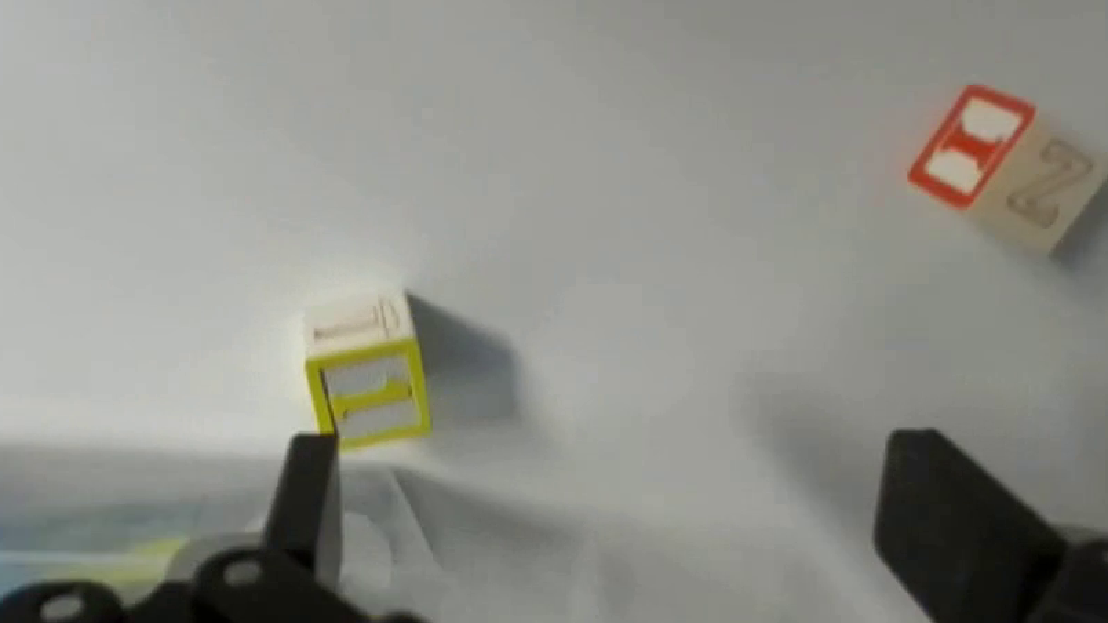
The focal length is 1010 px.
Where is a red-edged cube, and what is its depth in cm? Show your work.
Pixel: (1008, 168)
Endpoints: (939, 122), (1082, 220)
Size in pixels = sqrt((1082 - 939)**2 + (220 - 122)**2) = 173 px
Actual size ~ 4.5 cm
Depth = focal length * actual size / size in pixels = 1010 * 4.5 / 173 = 26.3 cm
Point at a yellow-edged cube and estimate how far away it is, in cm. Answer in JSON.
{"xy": [370, 371], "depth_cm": 26.3}
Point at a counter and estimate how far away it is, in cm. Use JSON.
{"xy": [90, 160], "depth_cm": 26.0}
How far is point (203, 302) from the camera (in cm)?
28.0
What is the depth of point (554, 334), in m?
0.298
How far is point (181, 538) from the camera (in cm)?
30.7
